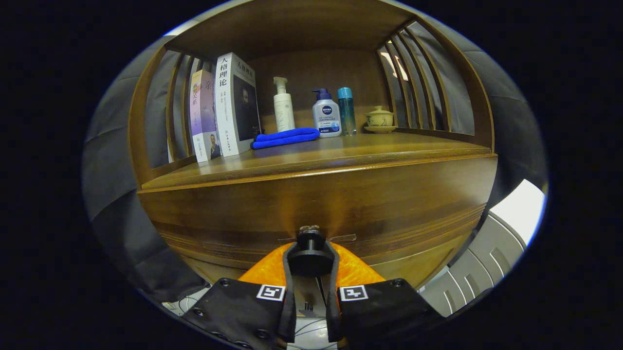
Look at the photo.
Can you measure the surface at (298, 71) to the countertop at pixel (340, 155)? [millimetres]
~444 mm

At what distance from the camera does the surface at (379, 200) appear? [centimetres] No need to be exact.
~13 cm

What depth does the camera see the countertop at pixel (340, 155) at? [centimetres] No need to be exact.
~14 cm

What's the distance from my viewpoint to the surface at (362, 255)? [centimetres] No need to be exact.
~15 cm

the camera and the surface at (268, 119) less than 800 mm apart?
yes

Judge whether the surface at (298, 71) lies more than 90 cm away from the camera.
no

